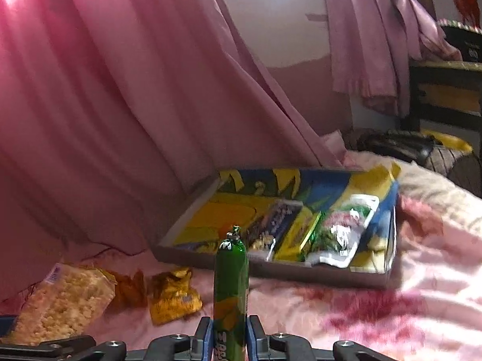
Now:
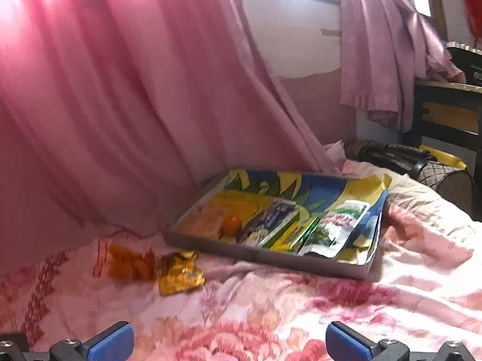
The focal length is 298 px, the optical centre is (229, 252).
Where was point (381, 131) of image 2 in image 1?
[378, 117]
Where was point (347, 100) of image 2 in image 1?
[340, 86]
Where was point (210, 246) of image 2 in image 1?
[206, 260]
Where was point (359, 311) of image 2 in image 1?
[382, 326]
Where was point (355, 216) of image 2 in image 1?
[365, 213]
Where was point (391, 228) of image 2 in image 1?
[406, 223]
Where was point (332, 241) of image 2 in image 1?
[343, 246]
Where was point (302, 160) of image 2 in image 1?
[300, 155]
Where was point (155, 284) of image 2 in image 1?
[146, 311]
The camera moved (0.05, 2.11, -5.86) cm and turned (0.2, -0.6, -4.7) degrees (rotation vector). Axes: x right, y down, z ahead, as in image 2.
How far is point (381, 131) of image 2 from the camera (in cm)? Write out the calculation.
In image 1: (378, 117)
Lens distortion: too large to triangulate
Depth: about 82.2 cm
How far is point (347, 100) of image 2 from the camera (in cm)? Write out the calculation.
In image 1: (340, 86)
Lens distortion: too large to triangulate
Depth: about 73.9 cm
